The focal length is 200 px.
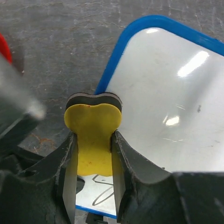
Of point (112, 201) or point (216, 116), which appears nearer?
point (216, 116)

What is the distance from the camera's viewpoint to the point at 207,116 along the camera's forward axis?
0.545 ft

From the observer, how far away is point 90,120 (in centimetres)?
13.0

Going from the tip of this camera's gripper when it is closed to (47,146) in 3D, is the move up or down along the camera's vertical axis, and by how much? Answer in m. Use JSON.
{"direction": "down", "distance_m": 0.025}

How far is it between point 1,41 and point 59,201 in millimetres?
205

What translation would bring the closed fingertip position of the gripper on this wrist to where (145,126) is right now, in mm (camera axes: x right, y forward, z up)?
(39, 17, 5)

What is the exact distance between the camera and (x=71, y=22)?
256 mm

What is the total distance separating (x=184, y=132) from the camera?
0.567ft

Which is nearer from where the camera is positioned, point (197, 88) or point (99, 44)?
point (197, 88)

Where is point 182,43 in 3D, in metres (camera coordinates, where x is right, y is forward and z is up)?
(0.044, 0.129, 0.043)

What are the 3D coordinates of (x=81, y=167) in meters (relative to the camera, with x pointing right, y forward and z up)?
(-0.023, 0.147, -0.041)

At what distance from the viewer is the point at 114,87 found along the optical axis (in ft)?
0.463

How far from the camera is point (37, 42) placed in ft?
0.801

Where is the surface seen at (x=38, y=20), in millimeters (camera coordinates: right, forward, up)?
(-91, 246, 115)

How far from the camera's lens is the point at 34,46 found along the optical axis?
0.796 ft

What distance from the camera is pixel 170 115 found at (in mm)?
163

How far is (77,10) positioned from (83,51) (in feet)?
0.178

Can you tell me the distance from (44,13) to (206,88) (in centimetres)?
21.1

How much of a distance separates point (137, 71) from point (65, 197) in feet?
0.305

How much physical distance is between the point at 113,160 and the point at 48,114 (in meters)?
0.146

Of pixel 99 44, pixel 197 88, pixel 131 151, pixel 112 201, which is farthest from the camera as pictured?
pixel 99 44

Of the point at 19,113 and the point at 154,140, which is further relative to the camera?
the point at 154,140

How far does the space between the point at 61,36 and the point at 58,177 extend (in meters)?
0.224

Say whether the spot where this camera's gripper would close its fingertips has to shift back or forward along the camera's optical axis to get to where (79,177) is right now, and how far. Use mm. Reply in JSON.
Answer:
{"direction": "forward", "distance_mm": 47}

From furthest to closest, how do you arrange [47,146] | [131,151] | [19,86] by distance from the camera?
[47,146]
[131,151]
[19,86]

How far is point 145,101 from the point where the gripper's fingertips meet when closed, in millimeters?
45

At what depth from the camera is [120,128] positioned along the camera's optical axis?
0.528 ft
